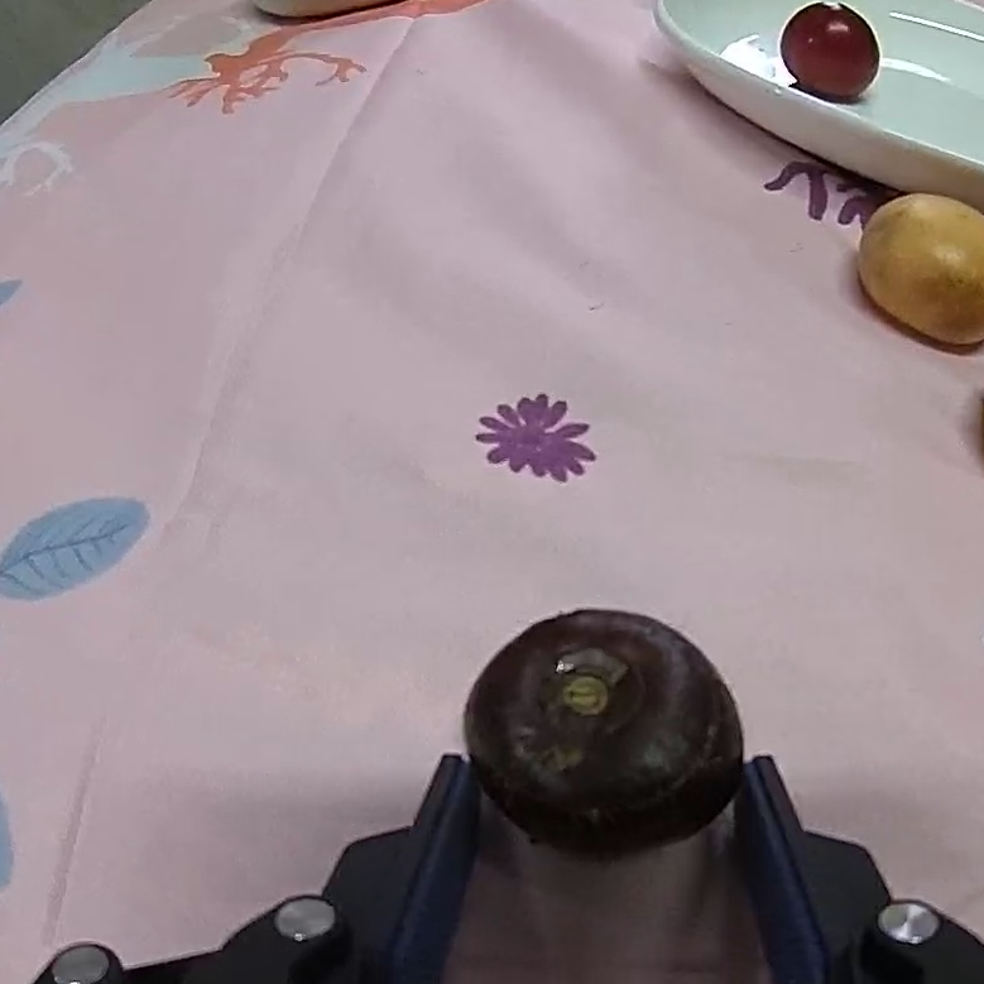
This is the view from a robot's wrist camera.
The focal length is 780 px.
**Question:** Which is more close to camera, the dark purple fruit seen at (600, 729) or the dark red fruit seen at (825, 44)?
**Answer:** dark purple fruit

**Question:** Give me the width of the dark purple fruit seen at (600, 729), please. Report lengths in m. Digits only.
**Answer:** 0.040

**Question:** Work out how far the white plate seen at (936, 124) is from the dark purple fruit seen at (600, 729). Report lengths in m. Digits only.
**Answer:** 0.291

